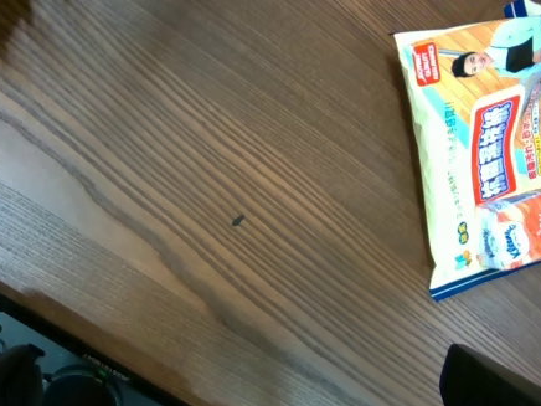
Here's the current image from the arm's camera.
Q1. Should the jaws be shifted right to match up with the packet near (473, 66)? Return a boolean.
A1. true

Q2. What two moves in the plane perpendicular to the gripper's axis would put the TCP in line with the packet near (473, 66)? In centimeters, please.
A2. You'd move 16.7 centimeters to the right and 4.8 centimeters up.

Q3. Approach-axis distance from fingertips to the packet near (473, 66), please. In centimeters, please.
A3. 23.7 centimeters or so.

